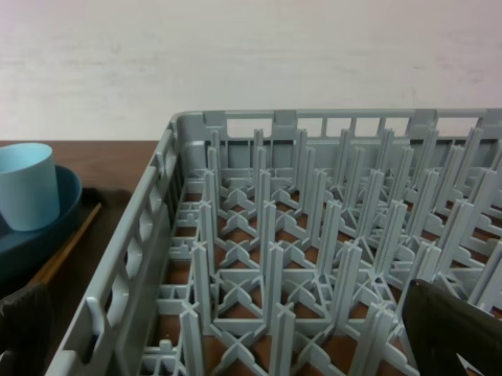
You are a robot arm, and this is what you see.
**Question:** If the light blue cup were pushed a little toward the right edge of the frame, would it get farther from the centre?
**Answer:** No

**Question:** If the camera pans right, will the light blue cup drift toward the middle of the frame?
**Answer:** No

